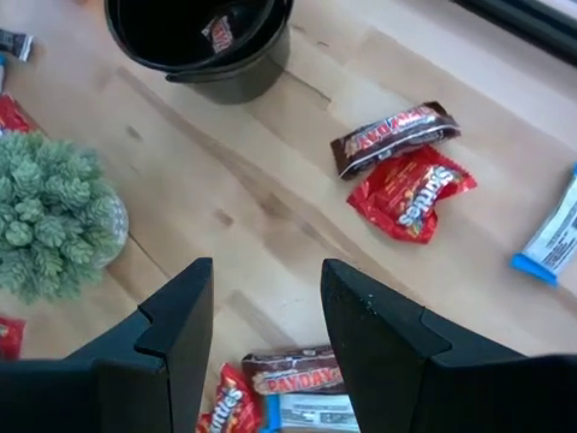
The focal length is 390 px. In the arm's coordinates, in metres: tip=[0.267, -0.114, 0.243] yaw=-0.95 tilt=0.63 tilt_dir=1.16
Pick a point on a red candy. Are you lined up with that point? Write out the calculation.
Red candy: at (411, 195)
Where the gripper would land if it went straight down: (354, 280)
Error right in the image ≈ 0.050 m
Error up in the image ≈ 0.068 m
Image right, in the arm's axes = (cos(yaw), sin(yaw)) = (cos(-0.95), sin(-0.95)) = (0.582, -0.813)
Image up, in the arm's axes = (-sin(yaw), cos(yaw)) = (0.813, 0.582)
Move = error right × image right + error up × image up = 0.050 × (0.582, -0.813) + 0.068 × (0.813, 0.582) = (0.084, -0.001) m
New position = tip + move = (0.267, -0.114) + (0.084, -0.001) = (0.351, -0.115) m
Length of the move = √(0.084² + (-0.001)²) = 0.084 m
Lined up (within 0.02 m)? 0.084 ≥ 0.02, so no
